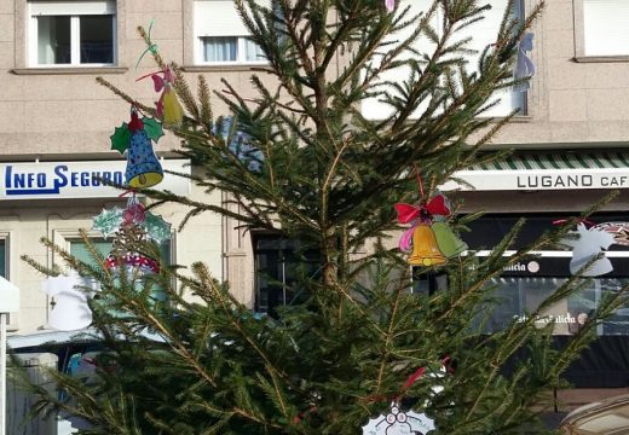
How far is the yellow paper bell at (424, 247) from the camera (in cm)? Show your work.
Edges: (426, 224), (426, 266)
Real span: about 18.0 cm
Apparent span = 266 - 224 = 42 px
Focal length: about 1080 px
Depth = focal length * real span / apparent span = 1080 * 18.0 / 42 = 462.9 cm
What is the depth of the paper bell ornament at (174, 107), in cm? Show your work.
Edges: (170, 85), (171, 125)
Real span: about 18.1 cm
Apparent span = sqrt((171 - 170)^2 + (125 - 85)^2) = 40 px
Depth = focal length * real span / apparent span = 1080 * 18.1 / 40 = 488.7 cm
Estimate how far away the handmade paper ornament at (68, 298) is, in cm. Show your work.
Edges: (72, 272), (71, 330)
Real span: about 27.5 cm
Apparent span = sqrt((72 - 71)^2 + (330 - 272)^2) = 58 px
Depth = focal length * real span / apparent span = 1080 * 27.5 / 58 = 512.1 cm
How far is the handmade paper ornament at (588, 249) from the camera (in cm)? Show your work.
Edges: (584, 224), (584, 276)
Real span: about 26.3 cm
Apparent span = 276 - 224 = 52 px
Depth = focal length * real span / apparent span = 1080 * 26.3 / 52 = 546.2 cm
